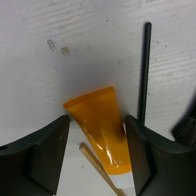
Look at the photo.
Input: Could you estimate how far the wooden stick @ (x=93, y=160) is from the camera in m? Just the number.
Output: 0.173
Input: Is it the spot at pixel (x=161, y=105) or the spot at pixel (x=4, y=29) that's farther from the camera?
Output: spot at pixel (x=161, y=105)
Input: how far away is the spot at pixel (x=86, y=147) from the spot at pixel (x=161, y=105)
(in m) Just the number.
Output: 0.086
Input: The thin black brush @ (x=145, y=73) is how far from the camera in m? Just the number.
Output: 0.126
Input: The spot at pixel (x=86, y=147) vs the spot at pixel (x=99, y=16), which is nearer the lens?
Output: spot at pixel (x=99, y=16)
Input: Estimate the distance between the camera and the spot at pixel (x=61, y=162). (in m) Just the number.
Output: 0.121
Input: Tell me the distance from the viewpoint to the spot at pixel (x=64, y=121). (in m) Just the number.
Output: 0.127
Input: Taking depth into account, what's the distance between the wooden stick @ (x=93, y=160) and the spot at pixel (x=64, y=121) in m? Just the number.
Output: 0.072
